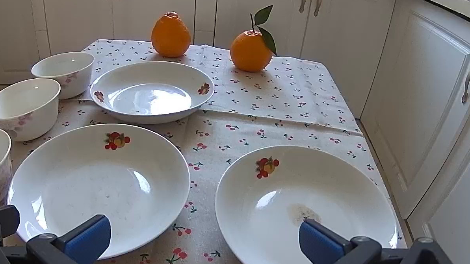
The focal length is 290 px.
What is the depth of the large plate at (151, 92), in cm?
42.4
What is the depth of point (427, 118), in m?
0.751
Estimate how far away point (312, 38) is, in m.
1.116
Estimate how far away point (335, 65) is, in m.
1.173
